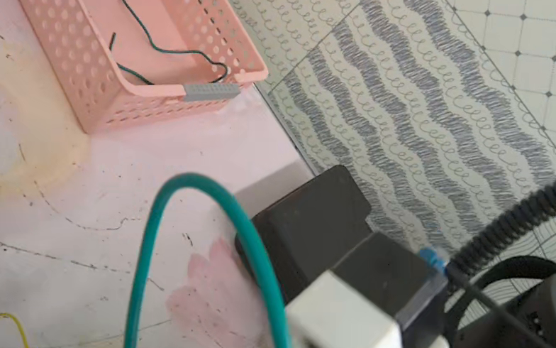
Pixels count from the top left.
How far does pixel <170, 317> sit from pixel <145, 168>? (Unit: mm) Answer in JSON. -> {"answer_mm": 136}
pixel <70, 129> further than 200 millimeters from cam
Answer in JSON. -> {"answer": true}
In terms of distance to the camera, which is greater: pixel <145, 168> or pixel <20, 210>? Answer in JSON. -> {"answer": "pixel <145, 168>"}
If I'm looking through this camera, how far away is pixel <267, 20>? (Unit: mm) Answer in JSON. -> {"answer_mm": 726}
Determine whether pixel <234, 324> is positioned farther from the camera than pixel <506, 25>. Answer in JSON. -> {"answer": false}
